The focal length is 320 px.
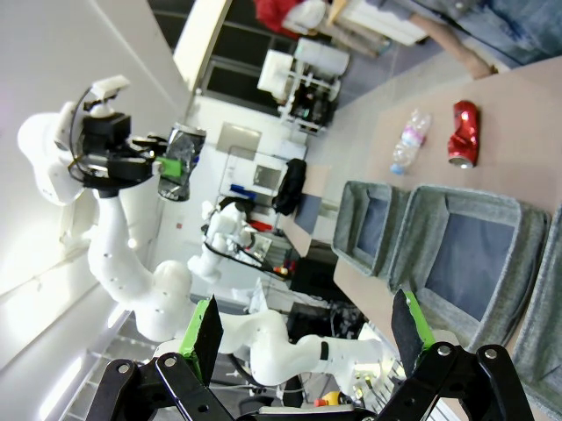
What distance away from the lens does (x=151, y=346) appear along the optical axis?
3589 millimetres

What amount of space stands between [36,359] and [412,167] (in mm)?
2804

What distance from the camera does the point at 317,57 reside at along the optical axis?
388.3cm

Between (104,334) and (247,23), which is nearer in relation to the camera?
(104,334)

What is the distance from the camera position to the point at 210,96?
464.3cm

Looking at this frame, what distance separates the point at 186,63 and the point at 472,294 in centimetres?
458.8

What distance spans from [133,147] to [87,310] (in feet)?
10.096

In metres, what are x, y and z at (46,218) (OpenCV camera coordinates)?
(-1.694, 0.005, 1.918)

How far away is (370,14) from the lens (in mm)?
2239

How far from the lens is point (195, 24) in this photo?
387.5 centimetres

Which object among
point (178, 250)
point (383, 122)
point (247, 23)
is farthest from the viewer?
point (178, 250)

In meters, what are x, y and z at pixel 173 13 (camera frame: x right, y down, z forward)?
(-1.470, -2.841, 3.684)

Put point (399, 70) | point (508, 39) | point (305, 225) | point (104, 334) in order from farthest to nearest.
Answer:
point (104, 334)
point (399, 70)
point (305, 225)
point (508, 39)

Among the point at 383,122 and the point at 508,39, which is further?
the point at 383,122

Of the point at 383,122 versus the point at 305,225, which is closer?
the point at 383,122

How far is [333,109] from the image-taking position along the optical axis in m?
4.435

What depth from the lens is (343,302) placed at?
2141mm

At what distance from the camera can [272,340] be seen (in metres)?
0.824

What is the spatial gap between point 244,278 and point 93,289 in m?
1.680

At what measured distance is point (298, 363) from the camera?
2.689 feet

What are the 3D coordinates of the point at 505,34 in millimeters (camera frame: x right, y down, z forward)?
(421, -342, 422)

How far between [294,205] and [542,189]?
1.865 m

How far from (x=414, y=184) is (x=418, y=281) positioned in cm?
25.2
